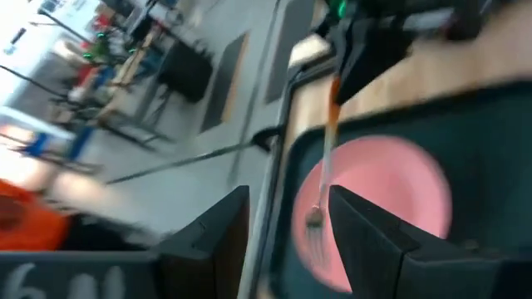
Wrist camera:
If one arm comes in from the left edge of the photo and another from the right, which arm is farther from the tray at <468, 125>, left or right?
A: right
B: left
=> B
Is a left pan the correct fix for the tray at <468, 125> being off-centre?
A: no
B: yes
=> A
